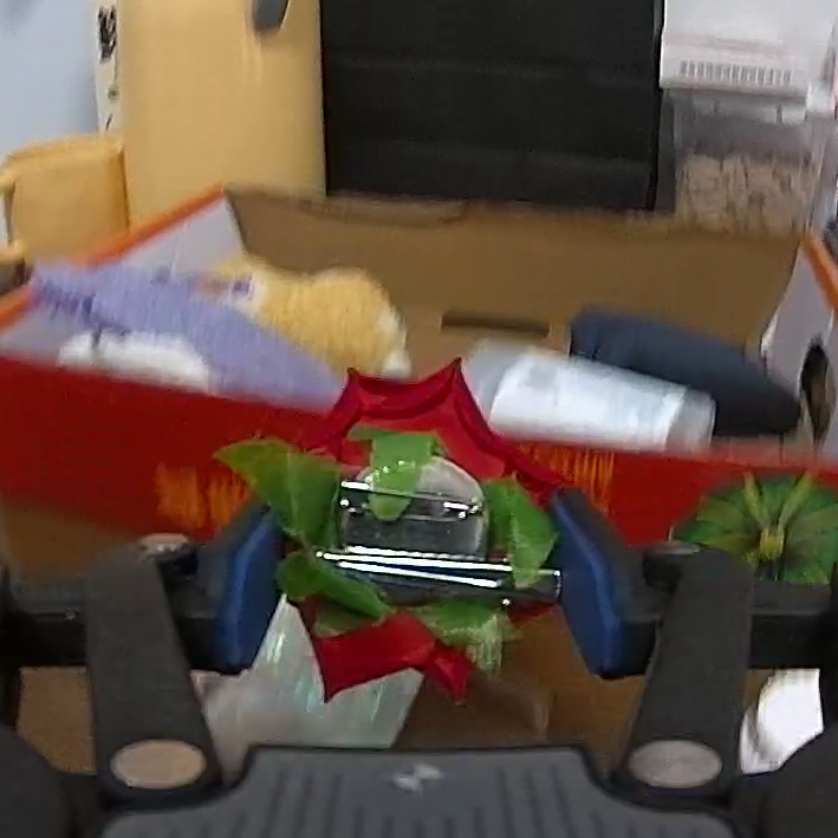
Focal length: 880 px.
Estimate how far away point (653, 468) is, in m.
0.235
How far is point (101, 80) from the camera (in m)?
0.638
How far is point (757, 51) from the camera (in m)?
0.535
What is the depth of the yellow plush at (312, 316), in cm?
39.3
